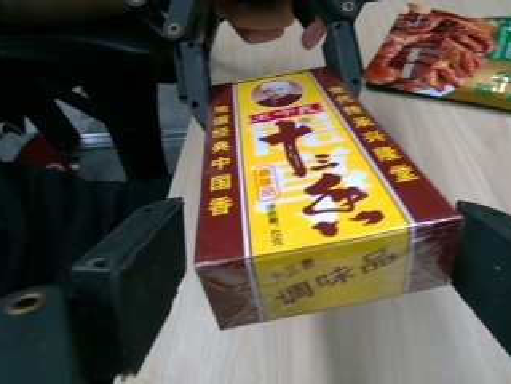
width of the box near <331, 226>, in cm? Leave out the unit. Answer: 5.9
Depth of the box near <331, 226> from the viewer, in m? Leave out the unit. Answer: 0.082
